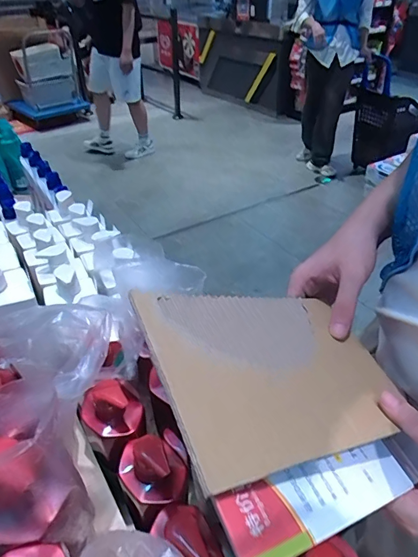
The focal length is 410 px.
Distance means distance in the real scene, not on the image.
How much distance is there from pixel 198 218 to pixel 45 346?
2435 mm

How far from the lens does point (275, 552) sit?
230 millimetres

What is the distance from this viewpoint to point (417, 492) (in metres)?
0.334

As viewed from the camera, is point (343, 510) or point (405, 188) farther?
point (405, 188)

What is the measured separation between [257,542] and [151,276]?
0.408 meters

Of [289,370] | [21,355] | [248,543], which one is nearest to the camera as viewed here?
[248,543]

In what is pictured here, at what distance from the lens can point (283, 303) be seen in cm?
41.5

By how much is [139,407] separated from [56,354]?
0.157 metres

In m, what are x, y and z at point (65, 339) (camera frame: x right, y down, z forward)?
(-0.128, 0.055, 0.371)

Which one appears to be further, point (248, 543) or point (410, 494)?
point (410, 494)

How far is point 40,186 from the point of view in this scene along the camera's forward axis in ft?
3.756

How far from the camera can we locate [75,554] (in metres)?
0.313

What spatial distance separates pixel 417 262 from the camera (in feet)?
1.351

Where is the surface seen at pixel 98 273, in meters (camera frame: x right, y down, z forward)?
(-0.195, -0.009, 0.729)

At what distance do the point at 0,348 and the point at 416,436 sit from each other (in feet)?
1.223

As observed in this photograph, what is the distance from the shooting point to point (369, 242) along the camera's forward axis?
43.2 centimetres

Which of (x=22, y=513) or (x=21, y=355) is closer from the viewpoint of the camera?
(x=22, y=513)

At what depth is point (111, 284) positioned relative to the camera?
69.6cm

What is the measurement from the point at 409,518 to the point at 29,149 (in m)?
1.251

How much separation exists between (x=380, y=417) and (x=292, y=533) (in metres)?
0.141

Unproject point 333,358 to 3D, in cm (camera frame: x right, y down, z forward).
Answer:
(11.5, 7.4, 38.4)

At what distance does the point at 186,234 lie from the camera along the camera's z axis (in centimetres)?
258.6

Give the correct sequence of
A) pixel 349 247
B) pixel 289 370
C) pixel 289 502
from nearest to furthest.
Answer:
pixel 289 502, pixel 289 370, pixel 349 247
